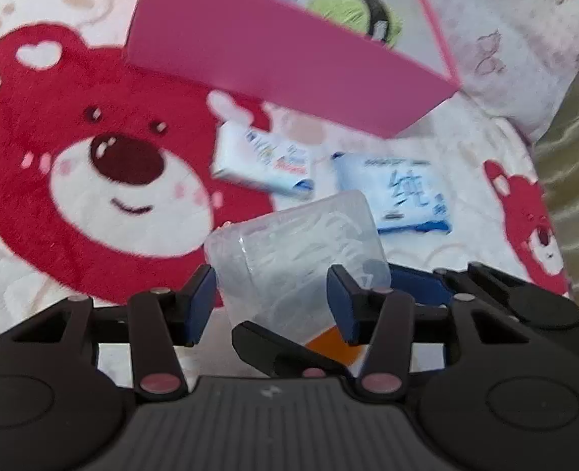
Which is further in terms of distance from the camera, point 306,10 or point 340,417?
point 306,10

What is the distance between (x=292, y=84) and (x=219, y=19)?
0.09 metres

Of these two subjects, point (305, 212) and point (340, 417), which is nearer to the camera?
point (340, 417)

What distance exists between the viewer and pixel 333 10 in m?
0.32

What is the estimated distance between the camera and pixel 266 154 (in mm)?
281

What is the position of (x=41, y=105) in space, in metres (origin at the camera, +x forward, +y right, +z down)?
(0.212, -0.175, -0.087)

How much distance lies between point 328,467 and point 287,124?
31.1 centimetres

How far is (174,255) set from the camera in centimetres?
23.6

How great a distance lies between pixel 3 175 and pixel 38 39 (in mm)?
126

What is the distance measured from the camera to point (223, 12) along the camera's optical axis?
0.22 m

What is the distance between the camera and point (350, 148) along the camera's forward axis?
35.8 centimetres

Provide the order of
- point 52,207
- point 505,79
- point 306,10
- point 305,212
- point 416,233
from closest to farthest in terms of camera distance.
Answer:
point 305,212
point 52,207
point 306,10
point 416,233
point 505,79

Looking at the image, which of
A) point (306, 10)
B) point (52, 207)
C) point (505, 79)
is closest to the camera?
point (52, 207)

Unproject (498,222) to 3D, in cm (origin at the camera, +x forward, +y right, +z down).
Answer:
(44.7, 27.9, -1.0)

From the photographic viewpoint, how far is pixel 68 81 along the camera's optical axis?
0.23m

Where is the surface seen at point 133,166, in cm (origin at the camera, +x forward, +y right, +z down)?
(23.8, -10.7, -4.5)

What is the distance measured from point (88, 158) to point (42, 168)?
33 millimetres

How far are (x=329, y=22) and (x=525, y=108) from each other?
494 millimetres

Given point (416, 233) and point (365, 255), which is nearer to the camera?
point (365, 255)

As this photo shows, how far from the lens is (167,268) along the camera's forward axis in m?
0.23

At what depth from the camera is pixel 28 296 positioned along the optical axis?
0.564 ft

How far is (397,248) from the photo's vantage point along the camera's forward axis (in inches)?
13.28
